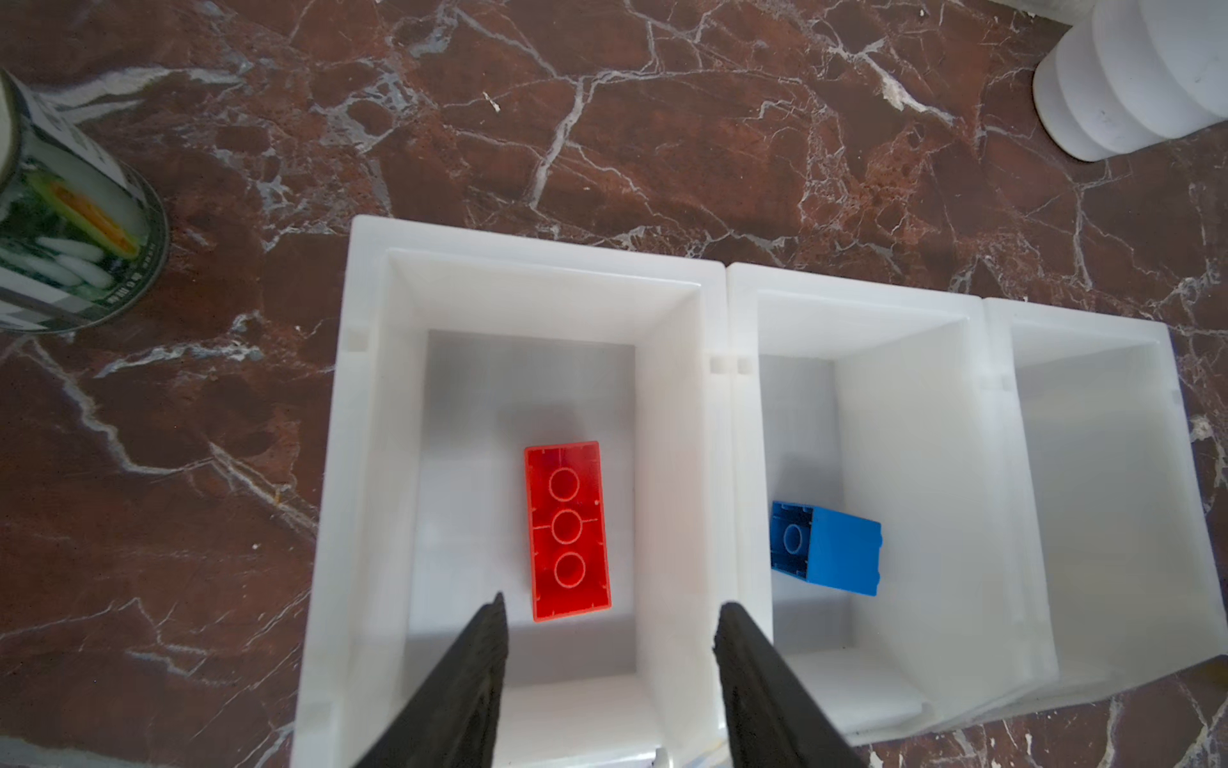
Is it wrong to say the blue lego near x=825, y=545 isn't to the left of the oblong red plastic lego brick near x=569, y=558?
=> No
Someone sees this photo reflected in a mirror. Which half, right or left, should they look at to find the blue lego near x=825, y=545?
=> Left
